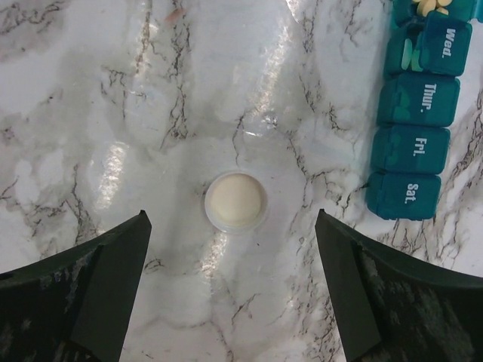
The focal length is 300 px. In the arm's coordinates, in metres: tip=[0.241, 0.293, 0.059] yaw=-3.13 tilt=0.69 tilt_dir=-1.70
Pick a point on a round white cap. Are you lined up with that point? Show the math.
Round white cap: at (235, 200)
Going straight down, the gripper lands at: (225, 200)
Error right in the picture ~ 0.007 m
Error up in the picture ~ -0.001 m
Picture right, in the arm's axes = (cos(yaw), sin(yaw)) = (cos(-3.13), sin(-3.13)) = (-1.000, -0.012)
Picture up, in the arm's axes = (-sin(yaw), cos(yaw)) = (0.012, -1.000)
Move = error right * picture right + error up * picture up = 0.007 * (-1.000, -0.012) + (-0.001) * (0.012, -1.000) = (-0.007, 0.001) m
Goal = tip + move = (0.241, 0.293) + (-0.007, 0.001) = (0.234, 0.294) m
Length of the move = sqrt((-0.007)**2 + 0.001**2) = 0.007 m
Lined up (within 0.02 m)? 0.007 < 0.02, so yes
